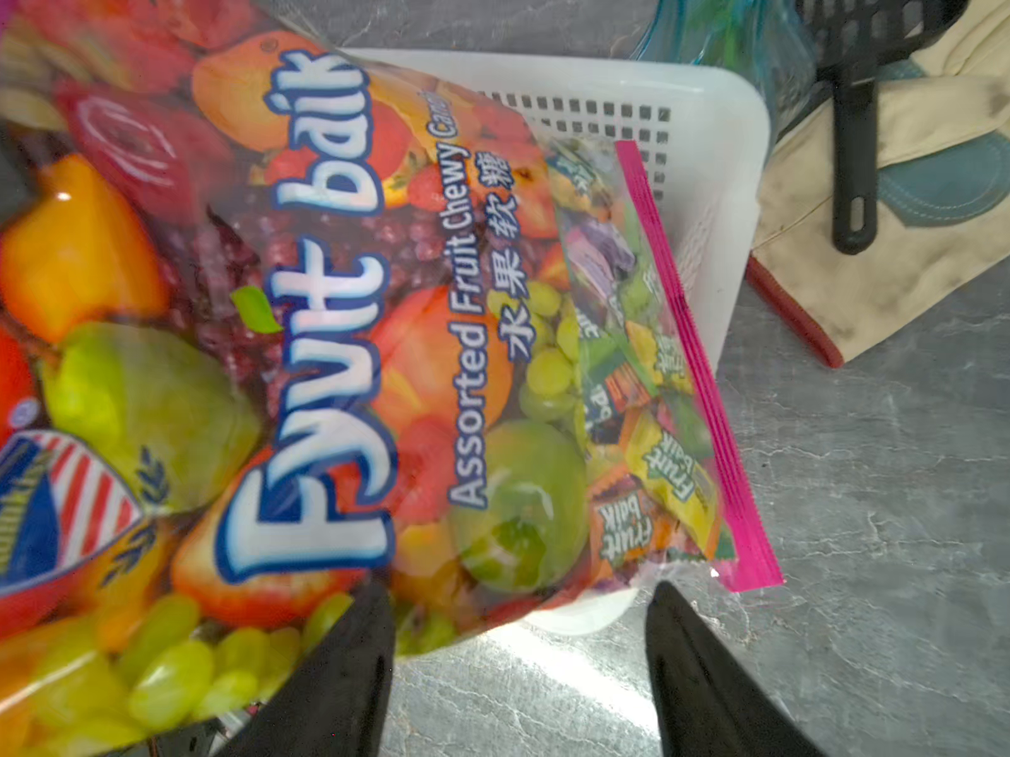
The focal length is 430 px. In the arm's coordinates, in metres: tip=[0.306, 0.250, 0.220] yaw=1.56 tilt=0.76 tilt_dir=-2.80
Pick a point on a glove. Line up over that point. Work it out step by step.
Glove: pixel (998, 117)
Going straight down, the gripper lands at: (520, 607)
Offset right in the picture: about 0.233 m
Offset up in the picture: about 0.222 m
Picture right, in the arm's axes = (cos(yaw), sin(yaw)) = (cos(1.56), sin(1.56)) = (0.011, 1.000)
Picture up, in the arm's axes = (-sin(yaw), cos(yaw)) = (-1.000, 0.011)
Move = offset right * picture right + offset up * picture up = 0.233 * (0.011, 1.000) + 0.222 * (-1.000, 0.011) = (-0.219, 0.235) m
New position = tip + move = (0.306, 0.250) + (-0.219, 0.235) = (0.087, 0.485) m
Length of the move = sqrt((-0.219)^2 + 0.235^2) = 0.321 m
Lined up before moving (within 0.02 m)? 0.321 >= 0.02, so no
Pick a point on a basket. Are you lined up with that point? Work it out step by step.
Basket: pixel (690, 111)
Going straight down, the gripper lands at: (520, 607)
Offset right in the picture: about 0.058 m
Offset up in the picture: about 0.192 m
Picture right, in the arm's axes = (cos(yaw), sin(yaw)) = (cos(1.56), sin(1.56)) = (0.011, 1.000)
Picture up, in the arm's axes = (-sin(yaw), cos(yaw)) = (-1.000, 0.011)
Move = offset right * picture right + offset up * picture up = 0.058 * (0.011, 1.000) + 0.192 * (-1.000, 0.011) = (-0.191, 0.060) m
New position = tip + move = (0.306, 0.250) + (-0.191, 0.060) = (0.115, 0.310) m
Length of the move = sqrt((-0.191)^2 + 0.060^2) = 0.200 m
Lined up (within 0.02 m)? 0.200 >= 0.02, so no
